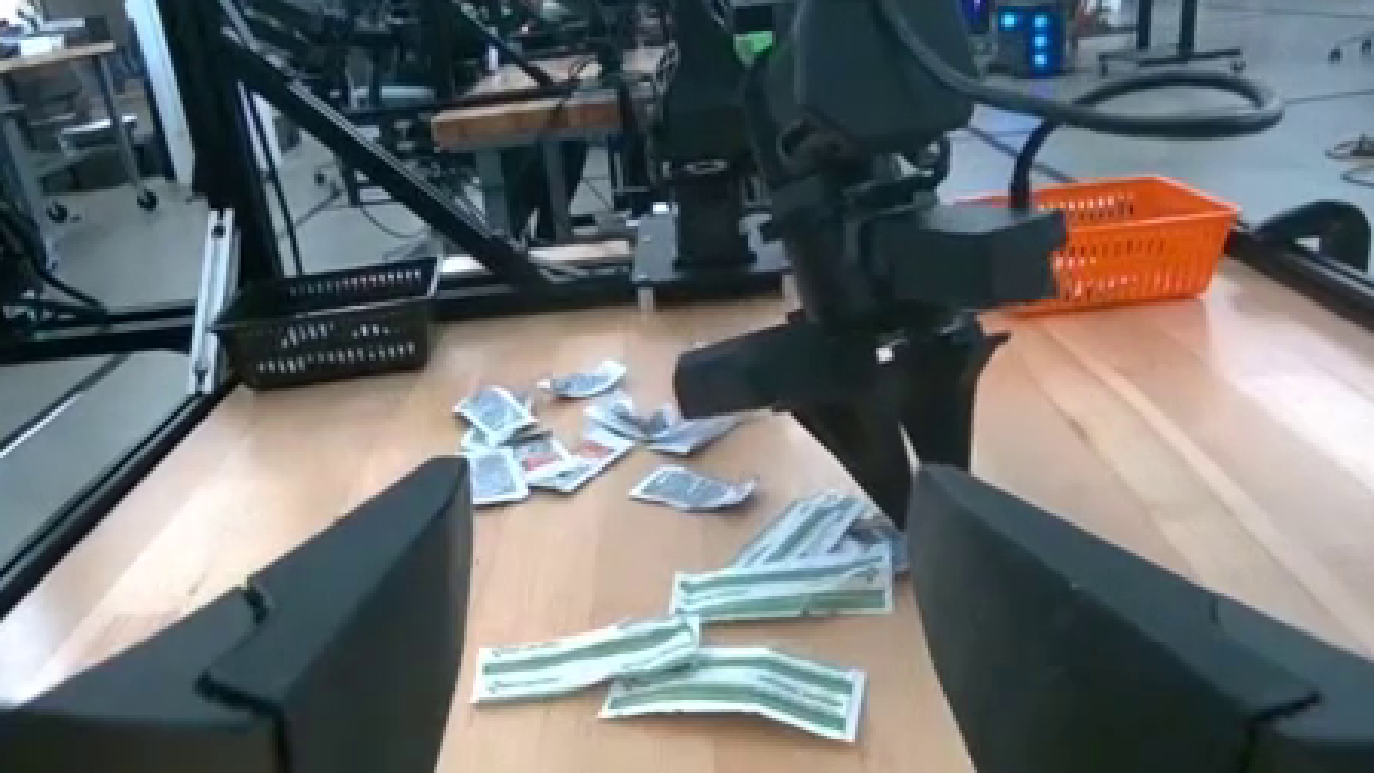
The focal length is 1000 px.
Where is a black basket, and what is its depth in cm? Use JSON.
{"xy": [312, 328], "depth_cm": 67.7}
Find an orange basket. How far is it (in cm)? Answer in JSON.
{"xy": [1140, 252], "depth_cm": 62.8}
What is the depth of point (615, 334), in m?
0.710
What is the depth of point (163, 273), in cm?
313.1
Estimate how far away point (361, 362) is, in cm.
68.8
